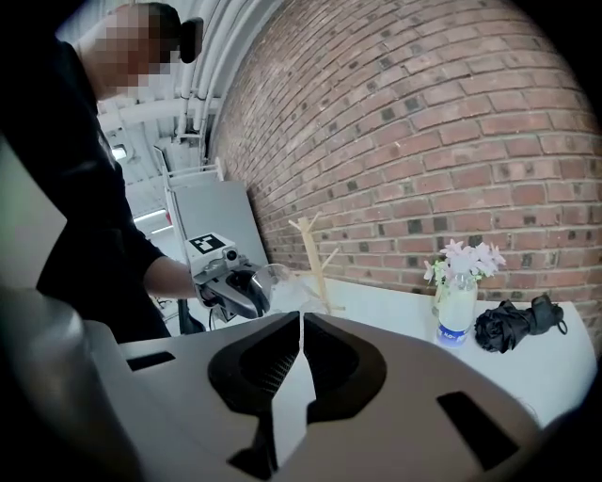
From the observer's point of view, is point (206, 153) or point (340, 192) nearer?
point (340, 192)

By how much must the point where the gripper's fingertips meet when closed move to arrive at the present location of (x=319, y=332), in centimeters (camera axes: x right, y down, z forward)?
(1.8, 0.5, -2.4)

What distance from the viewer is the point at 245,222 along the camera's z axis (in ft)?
3.312

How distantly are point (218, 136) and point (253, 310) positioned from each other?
6.800 feet

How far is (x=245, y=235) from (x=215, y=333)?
1020 millimetres

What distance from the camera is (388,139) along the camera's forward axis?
33.4cm

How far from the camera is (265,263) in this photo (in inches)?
43.54

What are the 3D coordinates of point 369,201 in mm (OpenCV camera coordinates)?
(233, -142, 454)

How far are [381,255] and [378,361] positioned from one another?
0.506m

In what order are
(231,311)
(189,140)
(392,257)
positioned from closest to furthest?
1. (231,311)
2. (392,257)
3. (189,140)

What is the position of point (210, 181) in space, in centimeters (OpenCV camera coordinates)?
(-108.7, -73.7, 144.7)

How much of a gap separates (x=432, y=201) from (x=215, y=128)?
226.6cm

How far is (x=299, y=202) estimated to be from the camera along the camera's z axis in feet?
2.359

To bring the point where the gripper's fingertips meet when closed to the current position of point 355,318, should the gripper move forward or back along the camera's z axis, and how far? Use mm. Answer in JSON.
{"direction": "forward", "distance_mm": 296}

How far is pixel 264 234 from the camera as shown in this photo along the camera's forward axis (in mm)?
1154

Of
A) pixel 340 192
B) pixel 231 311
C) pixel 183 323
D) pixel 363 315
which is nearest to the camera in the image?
pixel 231 311

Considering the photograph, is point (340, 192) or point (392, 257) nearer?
point (392, 257)

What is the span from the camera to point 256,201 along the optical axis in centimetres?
108.4

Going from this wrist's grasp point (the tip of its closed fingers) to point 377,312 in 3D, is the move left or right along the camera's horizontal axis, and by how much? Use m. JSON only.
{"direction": "right", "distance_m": 0.248}

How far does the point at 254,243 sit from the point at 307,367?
0.906 meters

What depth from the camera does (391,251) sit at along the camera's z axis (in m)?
0.448

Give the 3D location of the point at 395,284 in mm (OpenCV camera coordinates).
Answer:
(351, 156, 465)

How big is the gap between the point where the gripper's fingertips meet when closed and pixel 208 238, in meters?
0.226

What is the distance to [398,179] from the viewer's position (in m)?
0.358

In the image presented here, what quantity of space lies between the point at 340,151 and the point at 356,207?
21.7cm

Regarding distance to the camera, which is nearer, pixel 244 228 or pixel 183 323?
pixel 183 323

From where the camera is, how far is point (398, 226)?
1.330 feet
